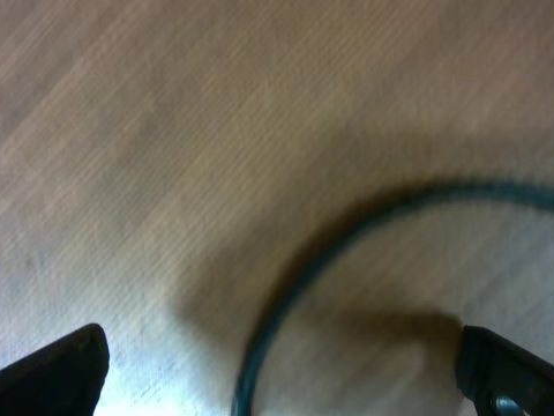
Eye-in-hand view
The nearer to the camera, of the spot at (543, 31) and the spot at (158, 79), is the spot at (543, 31).
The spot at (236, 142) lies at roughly 0.117 m from the camera.
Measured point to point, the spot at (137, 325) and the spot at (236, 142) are 0.066 m apart.
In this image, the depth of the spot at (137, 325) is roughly 0.121 m.
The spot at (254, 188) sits 0.115 m from the camera.
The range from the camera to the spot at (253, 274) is 0.113 m.
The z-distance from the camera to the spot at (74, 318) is 0.126 m.
